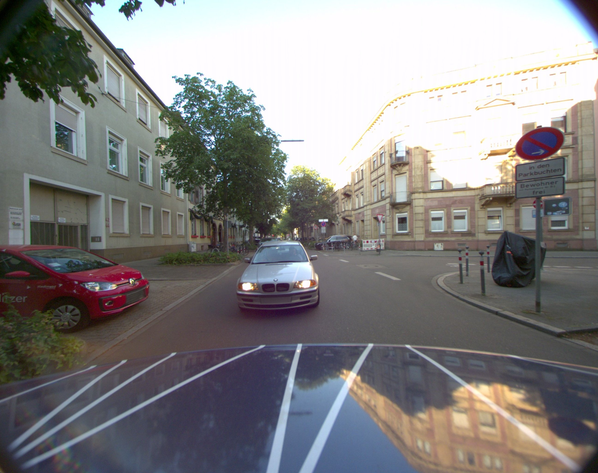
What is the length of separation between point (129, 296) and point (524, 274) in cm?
970

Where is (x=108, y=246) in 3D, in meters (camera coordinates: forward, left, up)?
(11.31, 10.33, -0.42)

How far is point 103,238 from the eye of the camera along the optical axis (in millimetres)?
10962

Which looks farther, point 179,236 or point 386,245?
point 386,245

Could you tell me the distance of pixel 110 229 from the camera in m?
11.4

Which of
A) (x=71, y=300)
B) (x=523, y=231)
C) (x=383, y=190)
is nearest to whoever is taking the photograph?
(x=71, y=300)

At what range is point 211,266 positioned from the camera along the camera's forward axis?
11685 mm

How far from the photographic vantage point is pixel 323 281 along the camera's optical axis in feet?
24.6

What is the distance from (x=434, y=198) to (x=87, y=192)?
23.1 m

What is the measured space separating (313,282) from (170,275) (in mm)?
8094

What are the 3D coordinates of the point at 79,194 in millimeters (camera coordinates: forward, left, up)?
(9976, 10503, 2094)

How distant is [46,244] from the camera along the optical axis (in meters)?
8.83

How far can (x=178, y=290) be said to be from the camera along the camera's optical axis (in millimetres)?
6987

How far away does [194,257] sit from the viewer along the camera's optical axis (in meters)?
12.3

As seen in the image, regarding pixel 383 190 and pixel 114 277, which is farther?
pixel 383 190

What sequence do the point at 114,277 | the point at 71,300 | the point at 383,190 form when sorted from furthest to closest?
the point at 383,190
the point at 114,277
the point at 71,300

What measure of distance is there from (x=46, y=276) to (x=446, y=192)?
2235 cm

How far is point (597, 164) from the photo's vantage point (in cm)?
1492

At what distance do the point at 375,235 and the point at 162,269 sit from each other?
20655 millimetres

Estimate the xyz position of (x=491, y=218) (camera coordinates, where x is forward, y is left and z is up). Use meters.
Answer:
(18.90, -17.22, 1.81)

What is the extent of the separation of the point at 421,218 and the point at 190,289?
721 inches

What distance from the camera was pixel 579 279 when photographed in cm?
705

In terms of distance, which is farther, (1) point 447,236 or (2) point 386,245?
(2) point 386,245
